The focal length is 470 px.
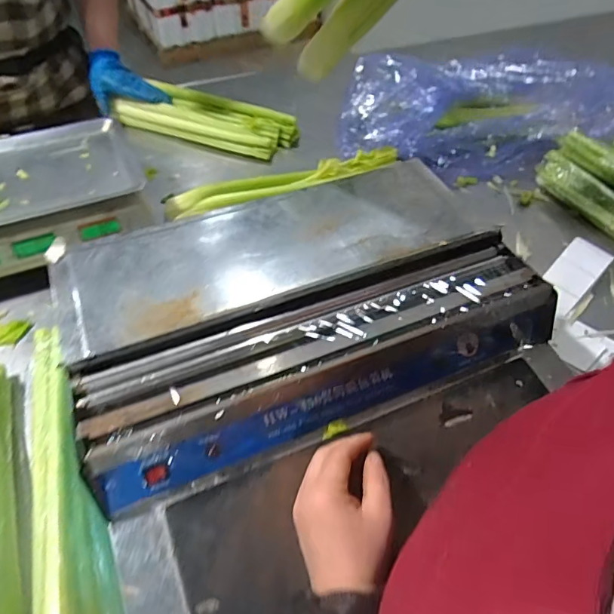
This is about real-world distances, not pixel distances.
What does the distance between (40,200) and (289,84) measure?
28.12 inches

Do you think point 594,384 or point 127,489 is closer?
point 594,384

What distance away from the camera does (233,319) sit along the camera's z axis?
0.457 meters

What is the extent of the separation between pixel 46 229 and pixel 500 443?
0.663 meters

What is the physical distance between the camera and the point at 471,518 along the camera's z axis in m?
0.249

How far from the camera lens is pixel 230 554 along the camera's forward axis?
14.99 inches

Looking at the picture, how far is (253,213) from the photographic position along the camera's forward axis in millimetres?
554

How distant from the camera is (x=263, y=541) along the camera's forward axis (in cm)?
38.7

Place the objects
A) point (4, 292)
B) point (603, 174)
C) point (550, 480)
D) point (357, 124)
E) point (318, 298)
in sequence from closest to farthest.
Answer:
point (550, 480), point (318, 298), point (4, 292), point (603, 174), point (357, 124)

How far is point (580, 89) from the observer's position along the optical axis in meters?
0.855

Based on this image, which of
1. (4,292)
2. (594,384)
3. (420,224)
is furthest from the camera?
(4,292)

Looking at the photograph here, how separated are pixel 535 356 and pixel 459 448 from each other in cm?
16.1

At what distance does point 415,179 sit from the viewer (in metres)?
0.611

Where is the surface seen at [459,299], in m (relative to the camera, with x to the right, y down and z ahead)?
(0.156, -0.008, 0.480)

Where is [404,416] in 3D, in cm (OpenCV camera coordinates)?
(9.6, 10.8, 46.2)

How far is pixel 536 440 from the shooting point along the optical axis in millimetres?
267

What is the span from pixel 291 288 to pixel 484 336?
212mm

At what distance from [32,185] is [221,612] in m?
0.662

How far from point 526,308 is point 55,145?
765mm

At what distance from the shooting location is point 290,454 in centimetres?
43.9

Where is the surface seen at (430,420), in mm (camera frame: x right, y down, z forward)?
(120, 110, 458)

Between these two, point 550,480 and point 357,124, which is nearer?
point 550,480

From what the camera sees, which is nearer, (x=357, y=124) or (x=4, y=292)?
(x=4, y=292)
